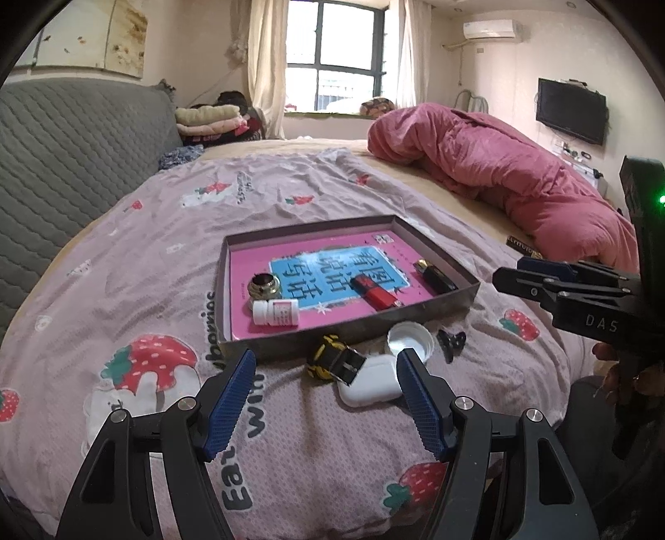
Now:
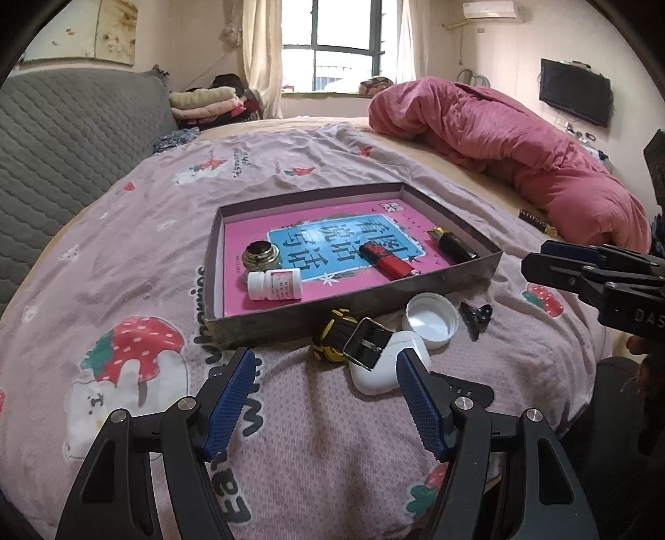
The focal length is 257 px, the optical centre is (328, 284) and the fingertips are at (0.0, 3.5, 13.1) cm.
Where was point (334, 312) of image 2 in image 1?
[325, 338]
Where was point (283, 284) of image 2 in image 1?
[283, 313]
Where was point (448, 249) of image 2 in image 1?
[431, 281]
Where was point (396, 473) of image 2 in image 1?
[374, 472]
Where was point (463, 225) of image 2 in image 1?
[446, 258]
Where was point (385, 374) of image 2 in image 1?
[366, 389]
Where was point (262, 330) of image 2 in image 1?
[265, 351]
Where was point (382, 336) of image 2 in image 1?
[358, 360]
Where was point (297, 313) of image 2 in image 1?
[294, 339]
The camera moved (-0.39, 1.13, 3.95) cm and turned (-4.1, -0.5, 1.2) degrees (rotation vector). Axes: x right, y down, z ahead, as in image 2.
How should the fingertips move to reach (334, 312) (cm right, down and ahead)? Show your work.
Match in image 1: (325, 338)
Lens distortion: small
With the camera's turn undone = (325, 338) rotated by (4.1, 0.5, -1.2) degrees = (328, 319)
Parallax in y = 319 - 312 = 7 px, too small to triangulate
Depth by eye ≈ 18.7 cm
Right of the camera = (x - centre x) * depth / focal length = (334 - 328) * 18.7 / 257 = 0.4 cm
Down from the camera = (y - centre y) * depth / focal length = (312 - 284) * 18.7 / 257 = 2.0 cm
From the fingertips = (right, down, depth) - fingertips = (0.4, 2.0, 18.7) - (0.0, 3.5, 13.1) = (0.4, -1.5, 5.6) cm
Between the fingers? no
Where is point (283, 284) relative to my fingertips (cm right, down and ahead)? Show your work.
Match in image 1: (283, 313)
Lens distortion: small
With the camera's turn undone = (283, 313) rotated by (4.1, 0.5, -1.2) degrees = (286, 295)
Parallax in y = 295 - 284 = 11 px
Pixels from centre = 295 - 284 = 11 px
Depth = (focal length * move down - pixels from centre * move ahead) / parallax = (257 * 1.13 - 11 * 3.95) / 11 = (290.41 - 43.45) / 11 = 246.96 / 11 = 22.5 cm
Right of the camera = (x - centre x) * depth / focal length = (283 - 328) * 22.5 / 257 = -3.9 cm
Down from the camera = (y - centre y) * depth / focal length = (284 - 284) * 22.5 / 257 = 0.0 cm
From the fingertips = (right, down, depth) - fingertips = (-3.9, 0.0, 22.5) - (0.0, 3.5, 13.1) = (-3.9, -3.5, 9.4) cm
Between the fingers? no
